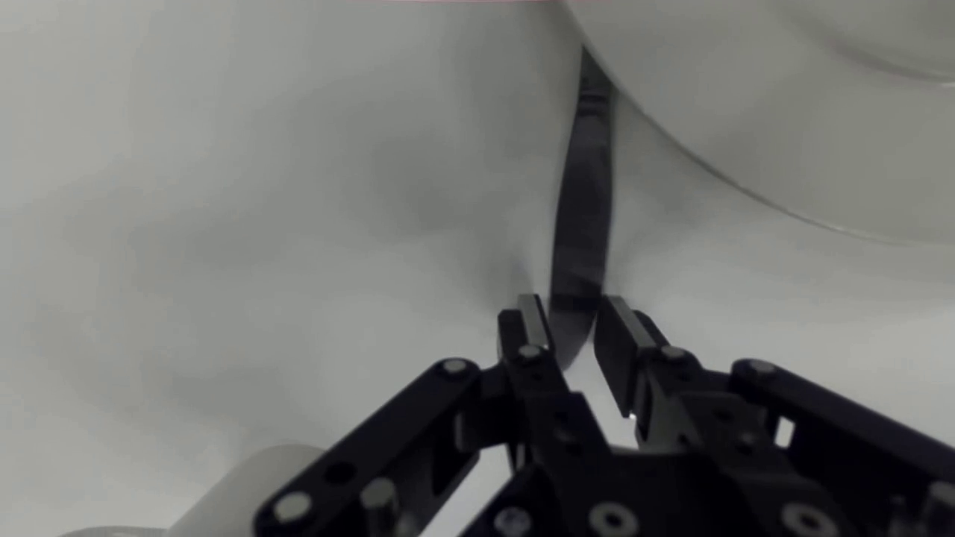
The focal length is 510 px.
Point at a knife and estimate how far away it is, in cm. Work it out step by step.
Pixel: (583, 201)
Edge pixels: (557, 206), (611, 212)
Size in pixels = sqrt((611 - 557)^2 + (212 - 206)^2) = 54 px
True size ≈ 1.6 cm
Distance from the camera = focal length * true size / size in pixels = 510 * 1.6 / 54 = 15.1 cm
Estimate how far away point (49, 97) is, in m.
0.161
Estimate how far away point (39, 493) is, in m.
0.211
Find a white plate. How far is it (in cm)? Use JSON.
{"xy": [776, 186], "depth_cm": 12.8}
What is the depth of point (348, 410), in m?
0.188
